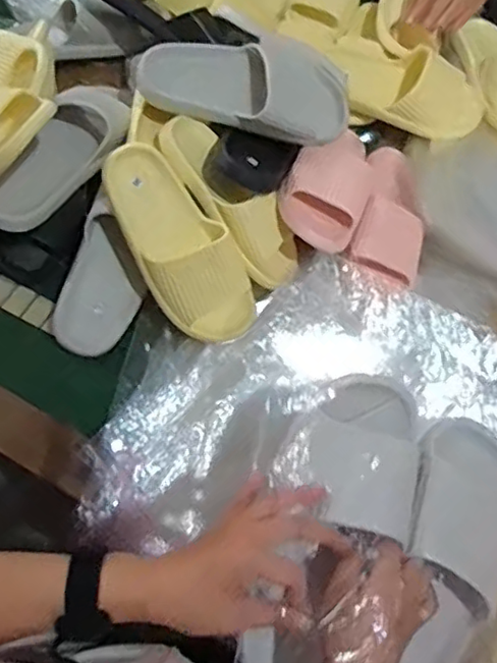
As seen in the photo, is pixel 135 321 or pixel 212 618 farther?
pixel 135 321

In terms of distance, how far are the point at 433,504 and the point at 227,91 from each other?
0.536 meters

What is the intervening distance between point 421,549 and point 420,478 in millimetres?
59

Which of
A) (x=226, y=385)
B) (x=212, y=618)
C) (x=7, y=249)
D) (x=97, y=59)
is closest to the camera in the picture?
(x=212, y=618)

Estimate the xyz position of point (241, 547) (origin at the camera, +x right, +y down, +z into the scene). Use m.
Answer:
(-0.005, 0.148, 0.434)

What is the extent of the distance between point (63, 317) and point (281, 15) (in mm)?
577

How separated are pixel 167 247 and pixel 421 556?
1.349ft

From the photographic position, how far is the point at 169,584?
1.395 ft

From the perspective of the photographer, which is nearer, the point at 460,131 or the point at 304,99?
the point at 304,99

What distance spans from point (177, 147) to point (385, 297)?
31.9 cm

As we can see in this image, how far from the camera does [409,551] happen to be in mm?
492

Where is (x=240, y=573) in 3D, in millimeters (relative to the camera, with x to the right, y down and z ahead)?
(-5, 165, 432)

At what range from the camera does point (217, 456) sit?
0.683 metres

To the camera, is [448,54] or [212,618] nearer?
[212,618]

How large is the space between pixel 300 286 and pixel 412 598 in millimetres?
389

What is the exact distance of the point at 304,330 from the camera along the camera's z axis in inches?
29.35

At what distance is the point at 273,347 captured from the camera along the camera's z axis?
2.419 ft

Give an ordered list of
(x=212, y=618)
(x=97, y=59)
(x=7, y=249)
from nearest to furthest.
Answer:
1. (x=212, y=618)
2. (x=7, y=249)
3. (x=97, y=59)

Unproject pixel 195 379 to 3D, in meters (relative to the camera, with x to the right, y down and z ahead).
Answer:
(-0.062, 0.056, 0.730)

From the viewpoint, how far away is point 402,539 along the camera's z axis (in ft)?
1.624

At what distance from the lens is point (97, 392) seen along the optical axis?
0.742m

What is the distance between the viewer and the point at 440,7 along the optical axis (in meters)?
0.830

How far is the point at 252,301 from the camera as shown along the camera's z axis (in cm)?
74.1
